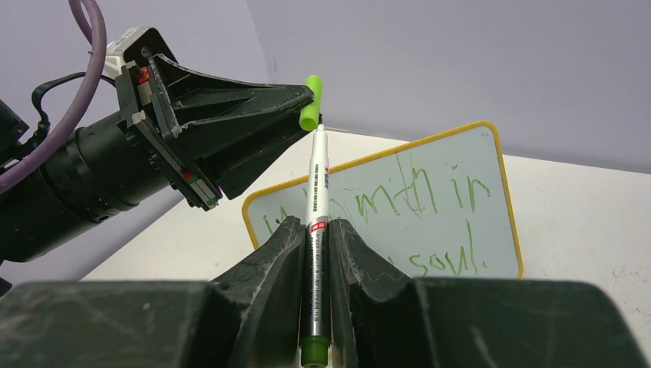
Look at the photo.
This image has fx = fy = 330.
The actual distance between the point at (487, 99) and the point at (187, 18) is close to 62 centimeters.
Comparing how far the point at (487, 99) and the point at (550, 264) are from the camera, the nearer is the point at (550, 264).
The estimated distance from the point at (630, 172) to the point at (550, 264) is 27 centimeters.
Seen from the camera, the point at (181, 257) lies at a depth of 59 centimeters.
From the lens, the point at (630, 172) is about 55 centimeters away.
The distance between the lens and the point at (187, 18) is 68 centimeters.
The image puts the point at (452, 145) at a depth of 37 centimeters.
